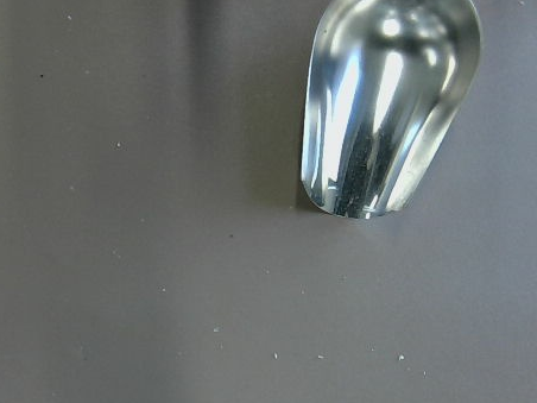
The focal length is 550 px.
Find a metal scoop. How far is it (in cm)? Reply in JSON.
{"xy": [385, 88], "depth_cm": 33.3}
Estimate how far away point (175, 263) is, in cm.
36.1
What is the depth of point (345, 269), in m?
0.356
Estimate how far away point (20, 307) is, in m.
0.366
